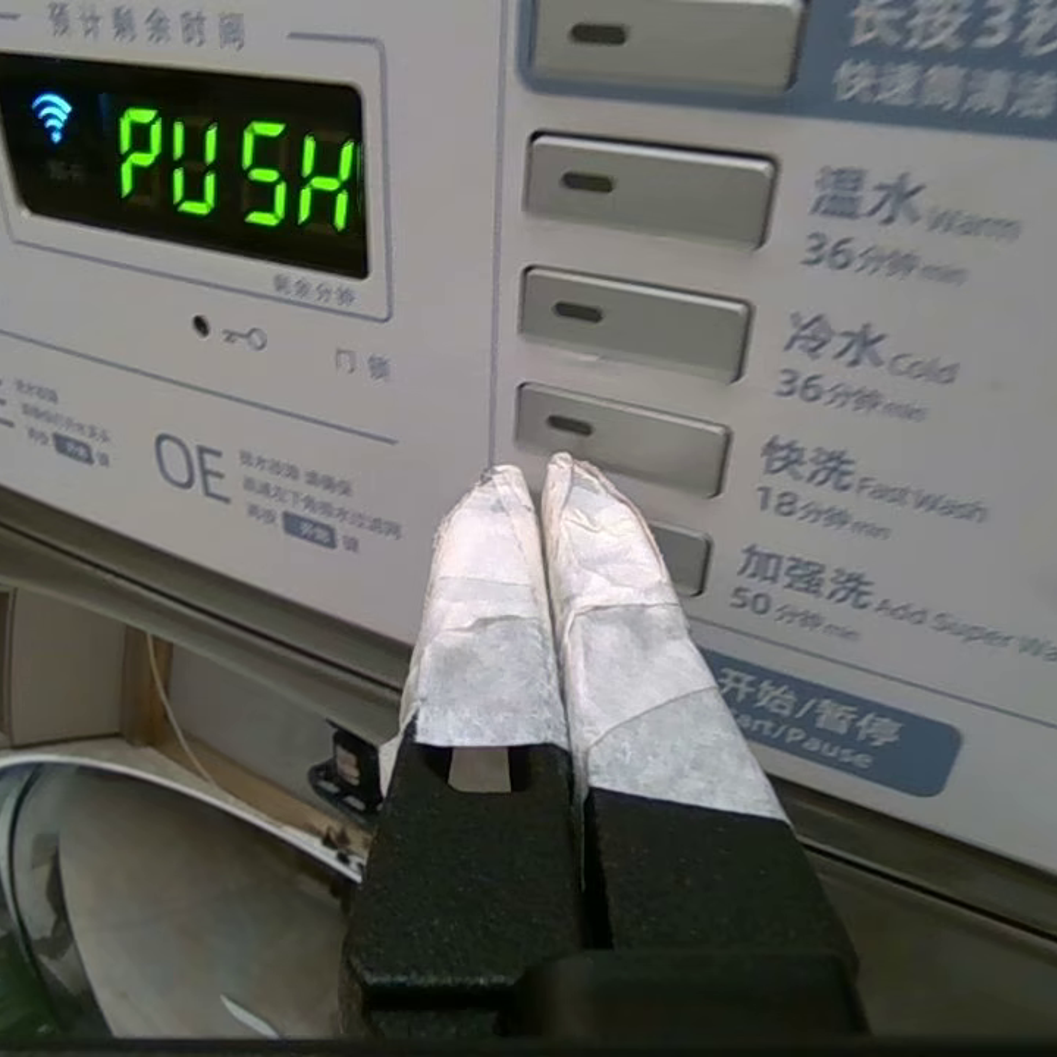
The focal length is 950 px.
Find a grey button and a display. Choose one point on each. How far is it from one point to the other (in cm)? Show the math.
Grey button: pixel (654, 445), depth ~ 13.2 cm
Display: pixel (203, 159), depth ~ 14.5 cm
Difference in the image plane ~ 8.0 cm
Depth difference = 14.5 - 13.2 = 1.3 cm
Straight-line distance = sqrt(difference in the image plane**2 + depth difference**2) = sqrt(8.0**2 + 1.3**2) = 8.1 cm
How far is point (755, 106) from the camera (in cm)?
10.7
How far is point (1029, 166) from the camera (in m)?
0.098
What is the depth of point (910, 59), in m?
0.098
